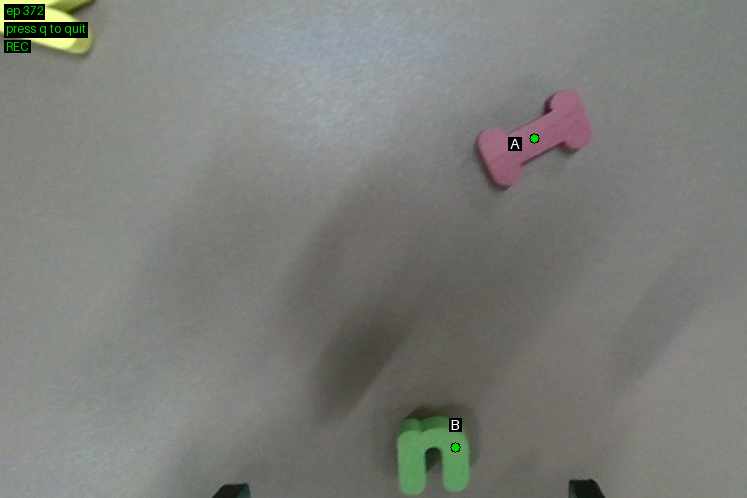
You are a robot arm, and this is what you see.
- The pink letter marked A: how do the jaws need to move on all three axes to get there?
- 0.036 meters right, 0.105 meters up, 0.003 meters forward
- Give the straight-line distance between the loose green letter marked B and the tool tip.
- 0.020 meters
